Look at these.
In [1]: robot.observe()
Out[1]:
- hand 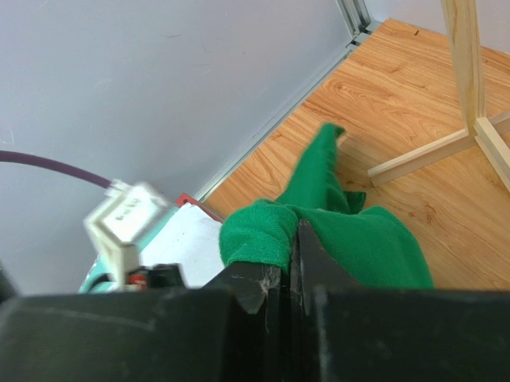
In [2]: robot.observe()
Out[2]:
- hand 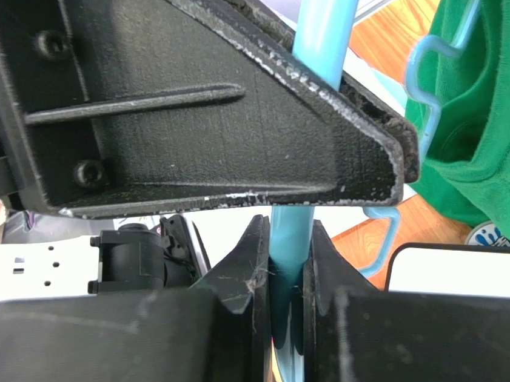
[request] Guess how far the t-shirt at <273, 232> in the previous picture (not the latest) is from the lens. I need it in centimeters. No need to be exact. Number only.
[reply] 12
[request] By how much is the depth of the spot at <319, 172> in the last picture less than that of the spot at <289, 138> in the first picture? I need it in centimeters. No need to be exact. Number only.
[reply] 53
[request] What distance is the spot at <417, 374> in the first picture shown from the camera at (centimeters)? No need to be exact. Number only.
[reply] 3
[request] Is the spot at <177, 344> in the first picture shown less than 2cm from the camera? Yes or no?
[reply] No.
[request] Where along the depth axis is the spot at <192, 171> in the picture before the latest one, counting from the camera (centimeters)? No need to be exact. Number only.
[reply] 69
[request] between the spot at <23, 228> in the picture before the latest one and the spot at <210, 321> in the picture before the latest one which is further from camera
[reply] spot at <23, 228> in the picture before the latest one
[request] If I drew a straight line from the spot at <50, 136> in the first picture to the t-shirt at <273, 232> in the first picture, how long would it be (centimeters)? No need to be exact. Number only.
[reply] 52
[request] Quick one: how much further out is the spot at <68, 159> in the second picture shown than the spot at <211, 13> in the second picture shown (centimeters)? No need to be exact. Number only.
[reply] 2
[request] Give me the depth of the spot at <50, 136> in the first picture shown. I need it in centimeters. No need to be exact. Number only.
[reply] 55
